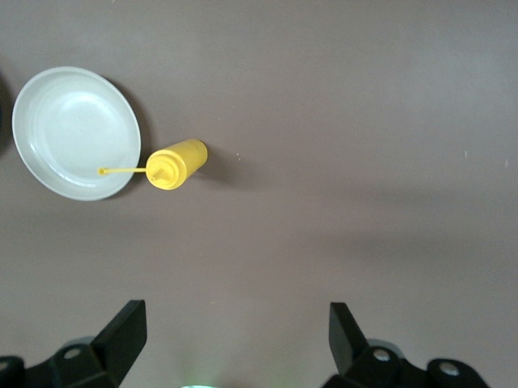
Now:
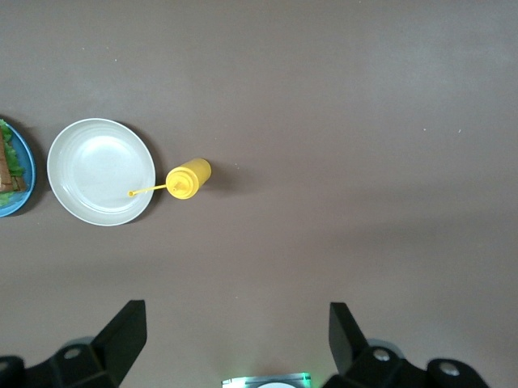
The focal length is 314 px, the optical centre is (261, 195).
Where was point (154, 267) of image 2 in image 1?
[125, 253]
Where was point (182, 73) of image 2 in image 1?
[192, 33]
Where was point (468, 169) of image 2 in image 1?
[504, 208]
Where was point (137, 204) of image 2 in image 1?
[115, 179]
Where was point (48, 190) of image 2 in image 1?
[13, 144]
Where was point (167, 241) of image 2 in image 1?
[144, 227]
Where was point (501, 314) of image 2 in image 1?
[501, 371]
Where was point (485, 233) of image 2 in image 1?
[505, 282]
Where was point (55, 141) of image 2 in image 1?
[26, 87]
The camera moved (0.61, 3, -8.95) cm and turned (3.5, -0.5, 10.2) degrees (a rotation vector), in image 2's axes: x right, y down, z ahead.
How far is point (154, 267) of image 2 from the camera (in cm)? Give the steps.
Match in image 1: (125, 253)
Lens distortion: small
Without the rotation = (125, 253) rotated by (-3.5, 0.5, -10.2) degrees = (140, 296)
Parallax in y = 296 − 267 = 29 px
Pixels from centre = 296 − 195 = 101 px
Depth = (focal length × move down − pixels from centre × move ahead) / parallax = (314 × 3 − 101 × (-8.95)) / 29 = (942 − (-903.95)) / 29 = 1845.95 / 29 = 63.7 cm
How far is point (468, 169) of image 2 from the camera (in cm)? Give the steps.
Match in image 1: (504, 208)
Lens distortion: small
Without the rotation = (504, 208) rotated by (-3.5, 0.5, -10.2) degrees = (509, 183)
Parallax in x = 509 − 468 = 41 px
Pixels from centre = 509 − 261 = 248 px
Depth = (focal length × move right − pixels from centre × move ahead) / parallax = (314 × 0.61 − 248 × (-8.95)) / 41 = (191.54 − (-2219.6)) / 41 = 2411.14 / 41 = 58.8 cm
